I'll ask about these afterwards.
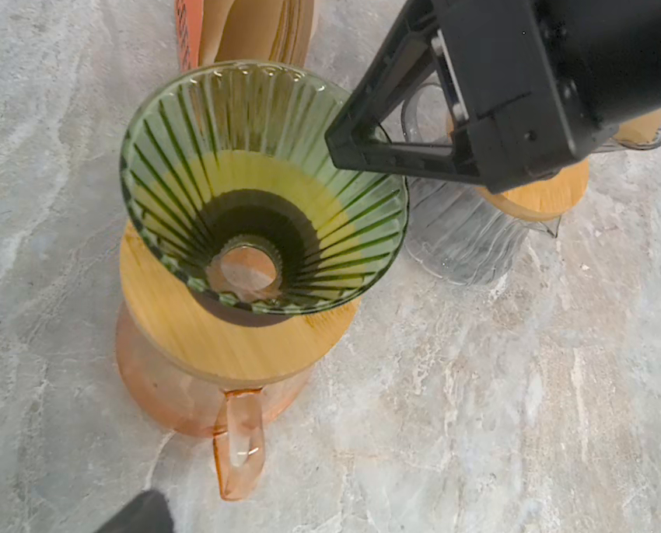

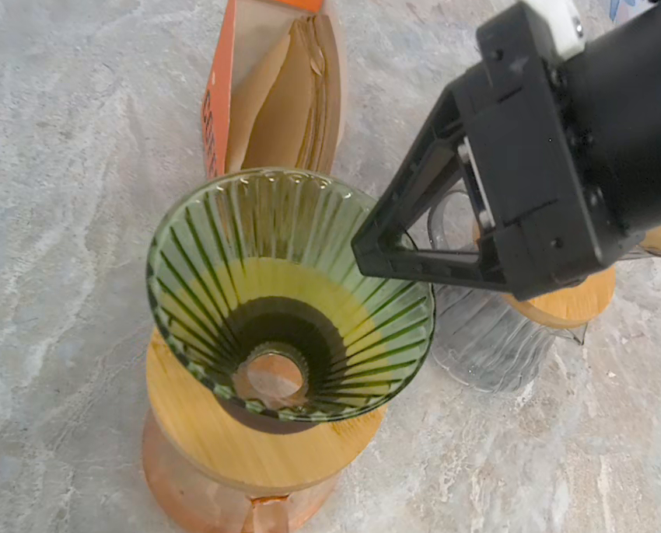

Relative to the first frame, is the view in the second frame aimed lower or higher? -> higher
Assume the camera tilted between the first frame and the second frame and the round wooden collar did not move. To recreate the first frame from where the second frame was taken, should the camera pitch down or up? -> down
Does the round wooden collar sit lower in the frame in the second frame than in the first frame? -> yes
